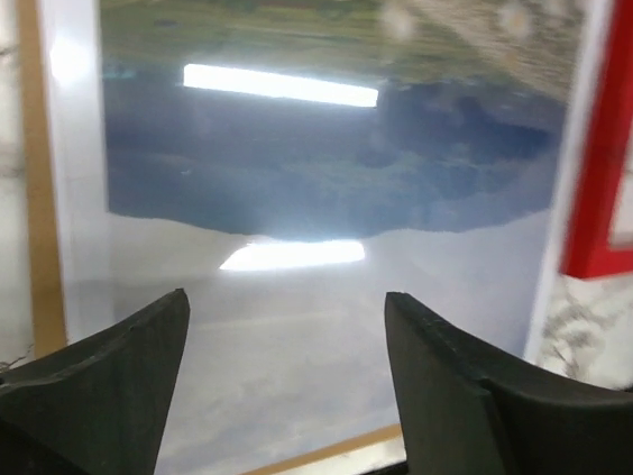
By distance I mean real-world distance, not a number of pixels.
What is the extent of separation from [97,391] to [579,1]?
1.001 feet

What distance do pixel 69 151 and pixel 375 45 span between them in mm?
133

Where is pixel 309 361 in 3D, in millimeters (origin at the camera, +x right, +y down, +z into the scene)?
(-4, 63, 221)

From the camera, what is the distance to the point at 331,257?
0.21 metres

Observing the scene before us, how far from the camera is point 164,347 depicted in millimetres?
124

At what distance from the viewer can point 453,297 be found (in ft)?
0.85

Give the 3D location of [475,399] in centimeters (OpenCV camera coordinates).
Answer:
(2.7, 2.8, 7.5)

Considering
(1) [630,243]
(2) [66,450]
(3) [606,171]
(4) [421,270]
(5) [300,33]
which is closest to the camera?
(2) [66,450]

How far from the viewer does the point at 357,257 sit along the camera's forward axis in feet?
0.72

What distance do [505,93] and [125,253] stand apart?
209 mm

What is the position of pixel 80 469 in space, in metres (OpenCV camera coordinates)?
(-0.044, 0.043, 0.079)

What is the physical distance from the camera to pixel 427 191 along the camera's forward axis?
0.23 metres

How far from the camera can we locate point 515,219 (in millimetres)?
271

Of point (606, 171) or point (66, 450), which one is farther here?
point (606, 171)

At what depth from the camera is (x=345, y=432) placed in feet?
0.80

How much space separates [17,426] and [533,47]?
277 mm

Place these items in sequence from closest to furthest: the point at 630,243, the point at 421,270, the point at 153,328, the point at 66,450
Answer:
the point at 66,450
the point at 153,328
the point at 421,270
the point at 630,243

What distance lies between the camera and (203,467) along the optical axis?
0.668ft

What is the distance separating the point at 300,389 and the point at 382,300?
6.3 centimetres

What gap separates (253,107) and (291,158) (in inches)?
1.07

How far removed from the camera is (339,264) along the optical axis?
0.21m

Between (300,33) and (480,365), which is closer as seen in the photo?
(480,365)

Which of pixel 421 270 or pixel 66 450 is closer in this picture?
pixel 66 450
